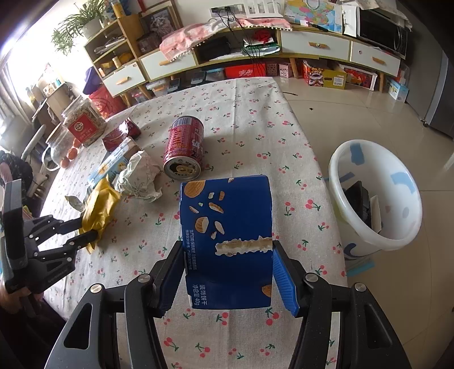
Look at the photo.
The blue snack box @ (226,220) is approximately 5.7 centimeters in width.
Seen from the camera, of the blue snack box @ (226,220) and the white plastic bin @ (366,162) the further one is the white plastic bin.
